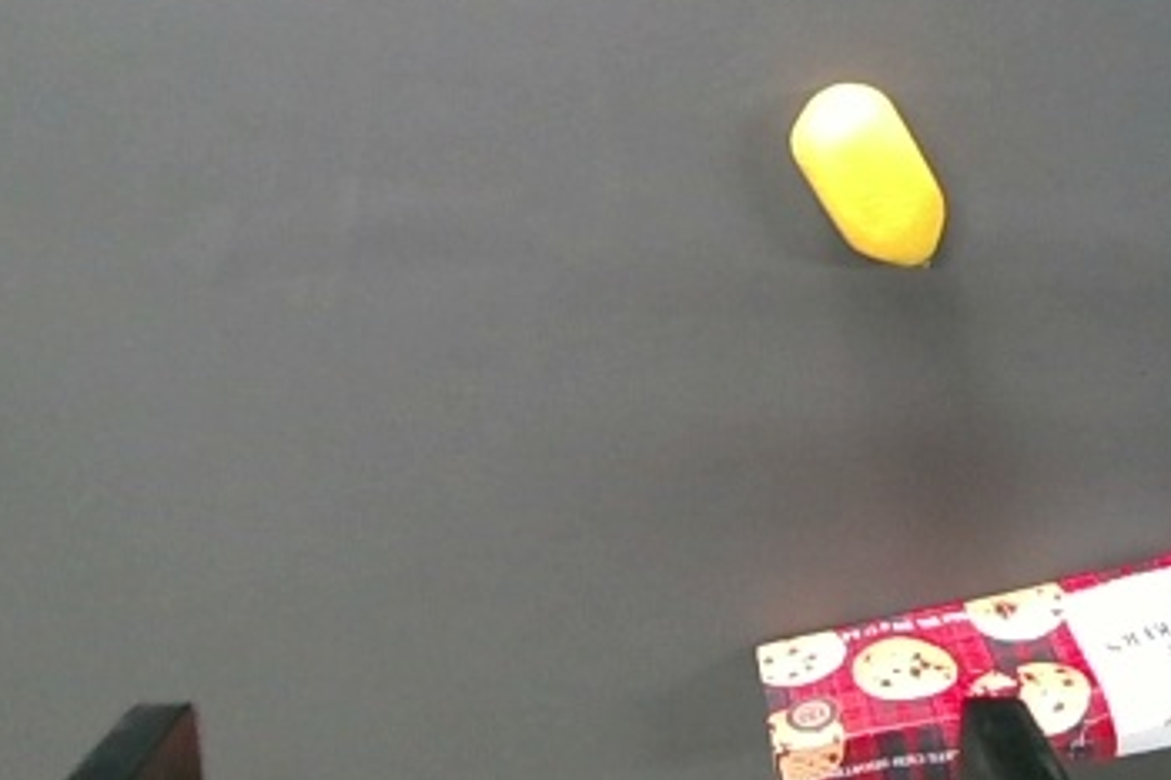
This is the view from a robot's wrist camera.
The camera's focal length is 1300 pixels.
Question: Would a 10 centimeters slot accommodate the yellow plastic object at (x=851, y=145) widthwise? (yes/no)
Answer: Yes.

